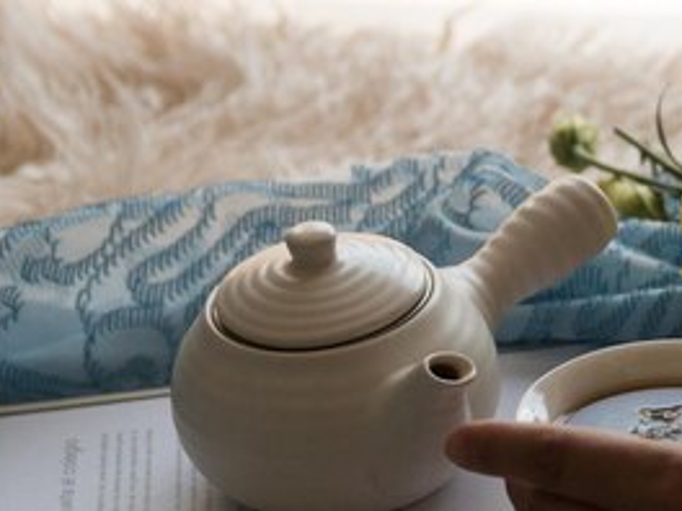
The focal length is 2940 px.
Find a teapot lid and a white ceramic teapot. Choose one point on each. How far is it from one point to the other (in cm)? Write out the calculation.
Teapot lid: at (321, 290), depth ≈ 93.8 cm
White ceramic teapot: at (362, 357), depth ≈ 93.0 cm
Gap in the image plane ≈ 2.6 cm
Depth gap = 93.8 - 93.0 = 0.8 cm
Total distance = sqrt(gap in the image plane^2 + depth gap^2) = sqrt(2.6^2 + 0.8^2) = 2.7 cm
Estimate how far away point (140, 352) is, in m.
1.06
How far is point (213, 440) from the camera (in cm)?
94.8
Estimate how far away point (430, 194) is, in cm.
111.6
